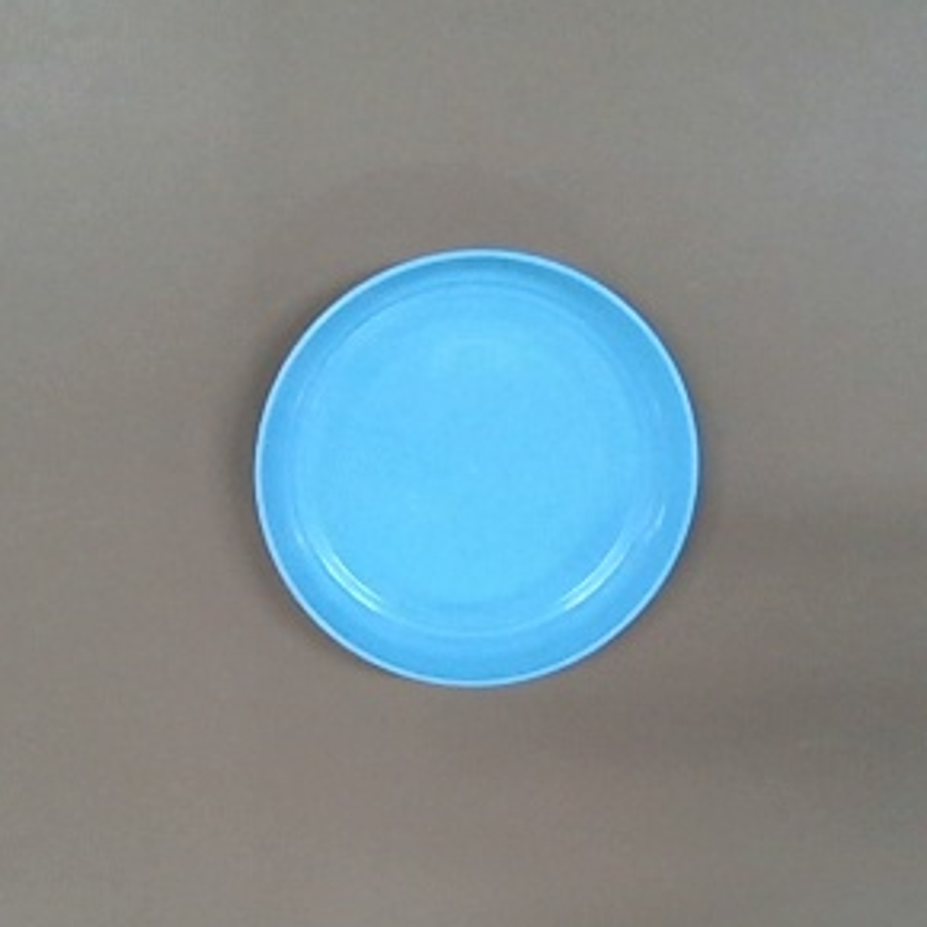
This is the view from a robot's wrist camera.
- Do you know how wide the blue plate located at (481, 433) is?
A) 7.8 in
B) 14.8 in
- A
